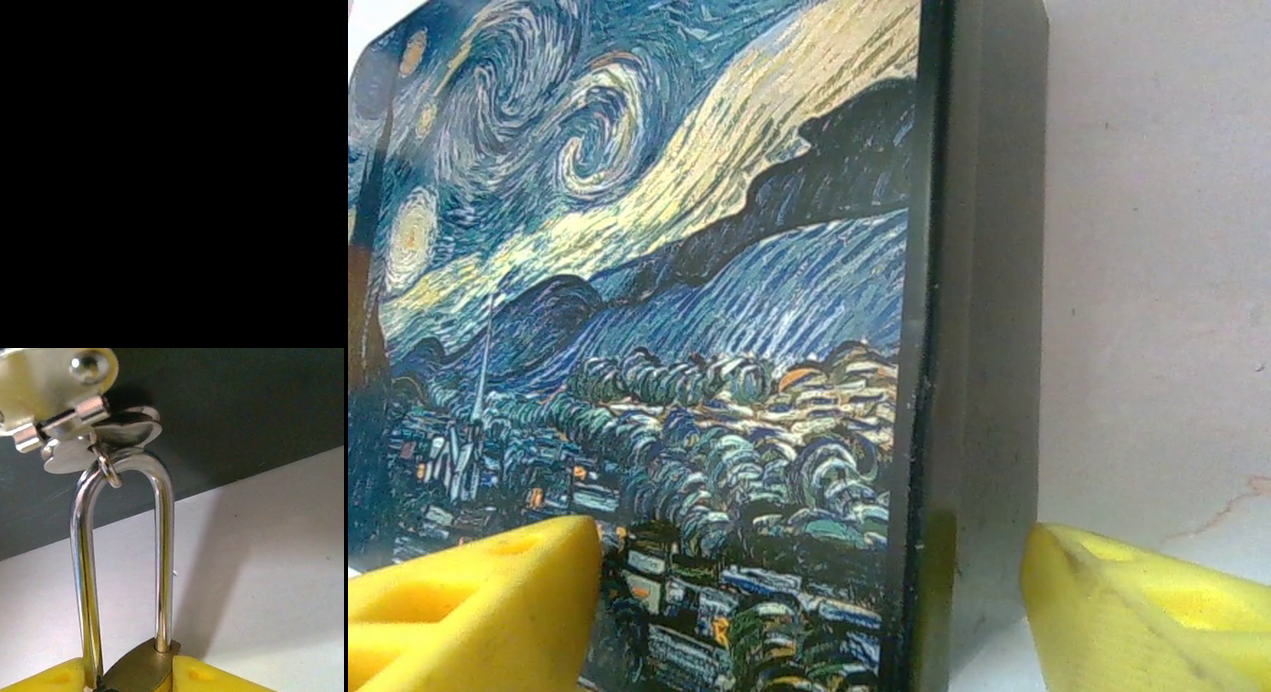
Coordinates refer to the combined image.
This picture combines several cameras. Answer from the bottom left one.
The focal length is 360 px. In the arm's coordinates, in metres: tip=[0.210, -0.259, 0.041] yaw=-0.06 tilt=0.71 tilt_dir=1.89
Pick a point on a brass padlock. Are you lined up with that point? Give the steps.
Brass padlock: pixel (139, 690)
Spot straight below the gripper: (131, 675)
Gap right in the picture ≈ 0.005 m
Gap up in the picture ≈ -0.002 m
Picture right, in the arm's axes = (cos(yaw), sin(yaw)) = (cos(-0.06), sin(-0.06)) = (0.998, -0.060)
Picture up, in the arm's axes = (-sin(yaw), cos(yaw)) = (0.060, 0.998)
Move = gap right × picture right + gap up × picture up = 0.005 × (0.998, -0.060) + (-0.002) × (0.060, 0.998) = (0.005, -0.002) m
Goal = tip + move = (0.210, -0.259) + (0.005, -0.002) = (0.215, -0.261) m
Length of the move = √(0.005² + (-0.002)²) = 0.005 m
Lined up (within 0.02 m)? 0.005 < 0.02, so yes
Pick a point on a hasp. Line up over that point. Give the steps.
Hasp: pixel (38, 389)
Spot straight below the gripper: (131, 675)
Gap right in the picture ≈ 0.004 m
Gap up in the picture ≈ 0.047 m
Picture right, in the arm's axes = (cos(yaw), sin(yaw)) = (cos(-0.06), sin(-0.06)) = (0.998, -0.060)
Picture up, in the arm's axes = (-sin(yaw), cos(yaw)) = (0.060, 0.998)
Move = gap right × picture right + gap up × picture up = 0.004 × (0.998, -0.060) + 0.047 × (0.060, 0.998) = (0.007, 0.047) m
Goal = tip + move = (0.210, -0.259) + (0.007, 0.047) = (0.217, -0.212) m
Length of the move = √(0.007² + 0.047²) = 0.048 m
Lined up already (within 0.02 m)? 0.048 ≥ 0.02, so no
